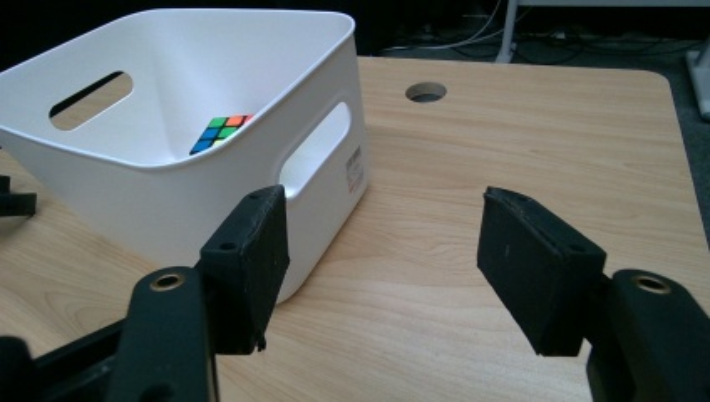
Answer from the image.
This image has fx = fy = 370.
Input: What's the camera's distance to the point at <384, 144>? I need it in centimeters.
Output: 38.7 cm
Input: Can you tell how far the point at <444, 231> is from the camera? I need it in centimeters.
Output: 29.5 cm
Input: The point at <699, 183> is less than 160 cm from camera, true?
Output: yes
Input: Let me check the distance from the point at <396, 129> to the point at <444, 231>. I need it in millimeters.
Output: 152 mm
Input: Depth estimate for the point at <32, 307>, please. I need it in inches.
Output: 11.9 in
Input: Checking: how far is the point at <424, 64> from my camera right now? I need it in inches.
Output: 19.7 in
